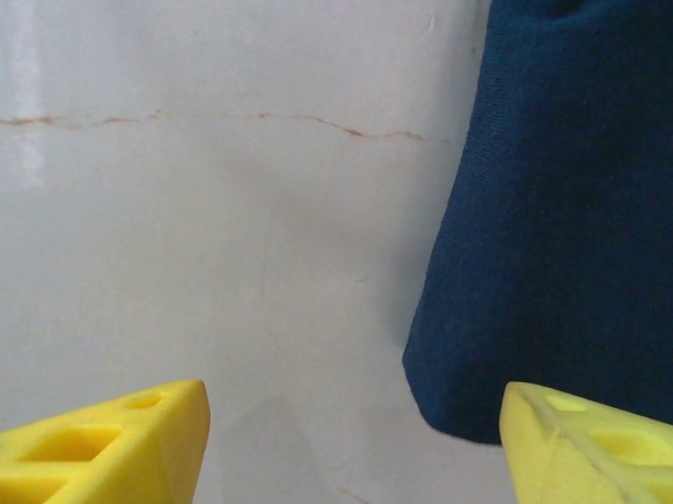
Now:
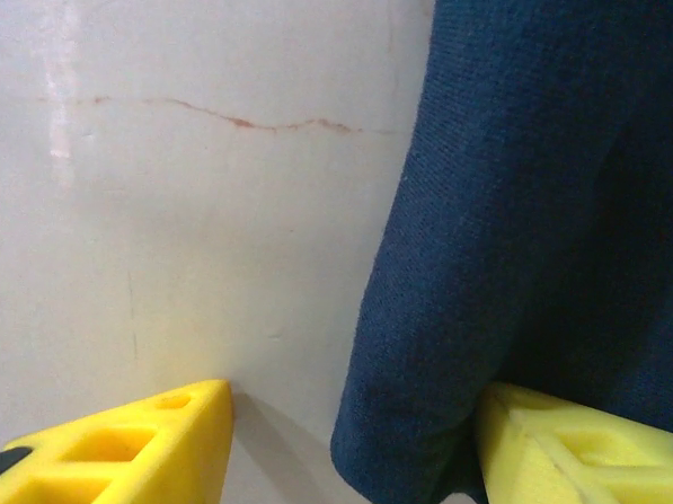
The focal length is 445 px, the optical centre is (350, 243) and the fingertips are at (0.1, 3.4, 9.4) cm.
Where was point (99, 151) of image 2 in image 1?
[258, 152]
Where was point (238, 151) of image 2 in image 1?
[349, 154]
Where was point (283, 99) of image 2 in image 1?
[382, 117]
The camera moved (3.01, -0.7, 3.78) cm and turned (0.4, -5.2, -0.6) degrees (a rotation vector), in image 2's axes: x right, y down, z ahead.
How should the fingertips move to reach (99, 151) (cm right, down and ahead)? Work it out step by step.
In image 1: (258, 152)
Lens distortion: small
Without the rotation = (258, 152) rotated by (-0.4, 5.2, 0.6) degrees = (300, 156)
Disparity in x = 300 − 99 = 201 px
Pixels from centre = 300 − 350 = -50 px
Depth = (focal length × move right − pixels from centre × move ahead) / disparity = (445 × 3.01 − (-50) × 3.78) / 201 = (1339.45 − (-189)) / 201 = 1528.45 / 201 = 7.6 cm
Right of the camera = (x − centre x) × depth / focal length = (99 − 350) × 7.6 / 445 = -4.3 cm
Down from the camera = (y − centre y) × depth / focal length = (151 − 243) × 7.6 / 445 = -1.6 cm
Offset = (right, down, depth) − fingertips = (-4.3, -1.6, 7.6) − (0.1, 3.4, 9.4) = (-4.4, -5.0, -1.8) cm
Between the fingers? no
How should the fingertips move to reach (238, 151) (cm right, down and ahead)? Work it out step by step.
In image 1: (349, 154)
Lens distortion: small
Without the rotation = (349, 154) rotated by (-0.4, 5.2, 0.6) degrees = (390, 157)
Disparity in x = 390 − 238 = 152 px
Pixels from centre = 390 − 350 = 40 px
Depth = (focal length × move right − pixels from centre × move ahead) / disparity = (445 × 3.01 − 40 × 3.78) / 152 = (1339.45 − 151.2) / 152 = 1188.25 / 152 = 7.8 cm
Right of the camera = (x − centre x) × depth / focal length = (238 − 350) × 7.8 / 445 = -2.0 cm
Down from the camera = (y − centre y) × depth / focal length = (151 − 243) × 7.8 / 445 = -1.6 cm
Offset = (right, down, depth) − fingertips = (-2.0, -1.6, 7.8) − (0.1, 3.4, 9.4) = (-2.1, -5.0, -1.6) cm
Between the fingers? no
